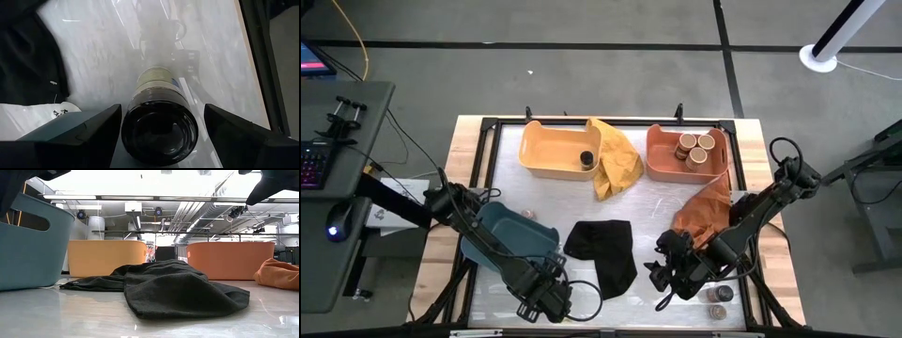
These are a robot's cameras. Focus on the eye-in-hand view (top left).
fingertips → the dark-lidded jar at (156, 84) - 2.1 centimeters.
